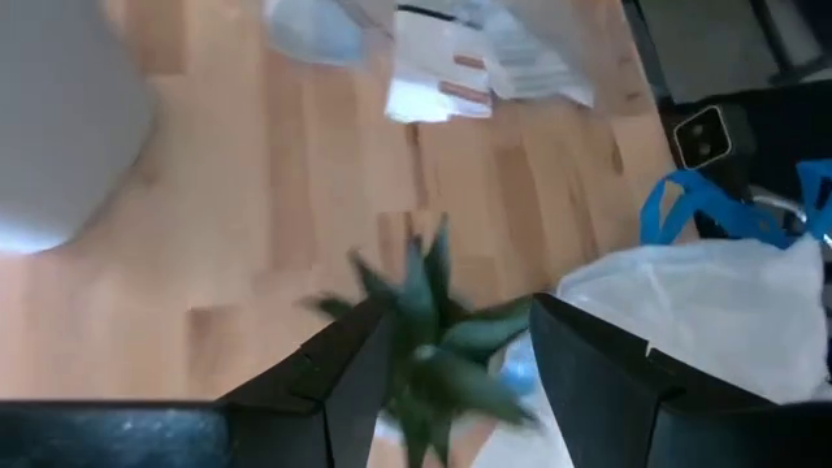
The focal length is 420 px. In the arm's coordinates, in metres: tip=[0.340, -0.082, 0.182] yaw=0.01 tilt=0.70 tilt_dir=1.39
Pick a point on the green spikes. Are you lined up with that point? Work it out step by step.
Green spikes: pixel (429, 332)
Spot straight below the gripper: (409, 343)
Offset right in the image ≈ 0.009 m
Offset up in the image ≈ 0.006 m
Image right, in the arm's axes = (cos(yaw), sin(yaw)) = (cos(0.01), sin(0.01)) = (1.000, 0.010)
Image up, in the arm's axes = (-sin(yaw), cos(yaw)) = (-0.010, 1.000)
Move = offset right × image right + offset up × image up = 0.009 × (1.000, 0.010) + 0.006 × (-0.010, 1.000) = (0.009, 0.006) m
Goal = tip + move = (0.340, -0.082) + (0.009, 0.006) = (0.349, -0.076) m
Length of the move = √(0.009² + 0.006²) = 0.011 m
Lined up (within 0.02 m)? 0.011 < 0.02, so yes
